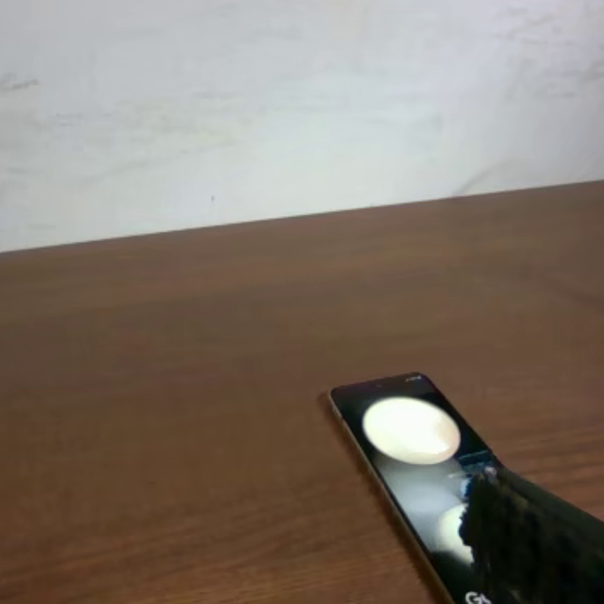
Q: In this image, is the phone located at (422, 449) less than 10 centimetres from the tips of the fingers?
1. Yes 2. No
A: 2
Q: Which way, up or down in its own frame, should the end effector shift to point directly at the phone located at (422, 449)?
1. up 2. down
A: 2
